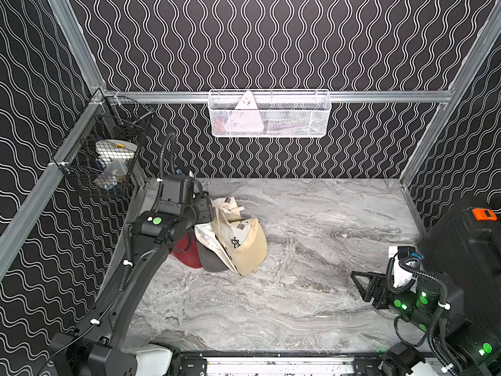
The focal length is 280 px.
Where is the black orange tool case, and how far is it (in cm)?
(472, 238), 75.6 cm
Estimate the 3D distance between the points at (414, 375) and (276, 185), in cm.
82.0
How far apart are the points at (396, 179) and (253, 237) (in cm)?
74.0
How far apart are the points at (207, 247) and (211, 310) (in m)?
0.200
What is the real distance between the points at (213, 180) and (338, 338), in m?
0.793
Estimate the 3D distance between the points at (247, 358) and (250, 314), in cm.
12.1
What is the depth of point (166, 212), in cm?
57.0
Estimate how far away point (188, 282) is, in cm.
93.4
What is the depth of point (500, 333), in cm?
65.2
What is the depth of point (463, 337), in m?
0.474
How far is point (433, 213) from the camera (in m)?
1.086
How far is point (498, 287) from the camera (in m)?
0.663
